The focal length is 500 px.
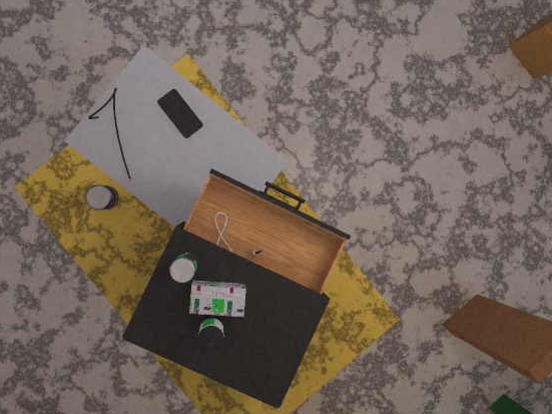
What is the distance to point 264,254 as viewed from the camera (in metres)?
1.399

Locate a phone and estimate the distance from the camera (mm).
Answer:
[179, 113], 1548 mm

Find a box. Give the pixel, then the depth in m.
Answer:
(217, 299), 1.225 m

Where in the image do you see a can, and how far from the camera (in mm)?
(101,197), 1427 mm

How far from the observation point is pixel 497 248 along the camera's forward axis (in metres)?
2.433

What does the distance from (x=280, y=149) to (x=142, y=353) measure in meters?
1.114

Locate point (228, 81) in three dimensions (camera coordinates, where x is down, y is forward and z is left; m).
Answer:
(-0.579, 2.278, 0.219)

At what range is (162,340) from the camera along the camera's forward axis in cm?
128.6

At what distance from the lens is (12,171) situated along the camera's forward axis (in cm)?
217.7

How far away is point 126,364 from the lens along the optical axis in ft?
7.362

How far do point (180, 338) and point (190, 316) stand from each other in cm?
6.2

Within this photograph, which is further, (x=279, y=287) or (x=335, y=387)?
(x=335, y=387)

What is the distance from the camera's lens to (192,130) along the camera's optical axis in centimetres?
155.3

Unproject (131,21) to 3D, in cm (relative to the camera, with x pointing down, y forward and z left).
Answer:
(-84.4, 222.5, 65.8)

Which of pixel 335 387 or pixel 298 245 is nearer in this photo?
pixel 298 245

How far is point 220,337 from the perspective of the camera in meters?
1.154

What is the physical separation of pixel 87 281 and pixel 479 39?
2163 millimetres

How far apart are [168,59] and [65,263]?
3.372ft

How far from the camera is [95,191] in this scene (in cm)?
142.5

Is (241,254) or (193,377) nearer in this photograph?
(241,254)
